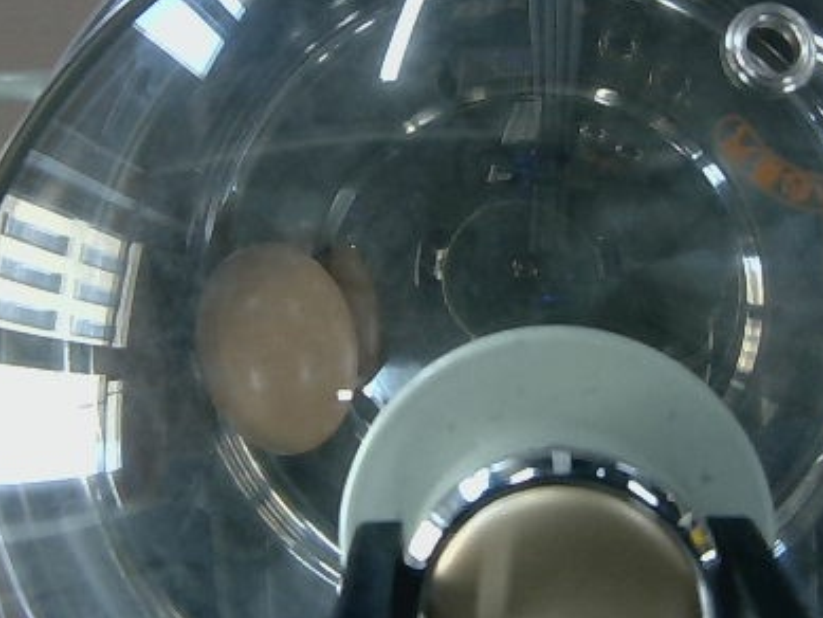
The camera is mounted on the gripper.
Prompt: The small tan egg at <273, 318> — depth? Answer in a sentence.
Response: From where the picture was taken, the small tan egg at <273, 318> is about 26.0 cm away.

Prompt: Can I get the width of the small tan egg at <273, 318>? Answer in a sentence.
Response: The span of the small tan egg at <273, 318> from edge to edge is 4.1 cm.

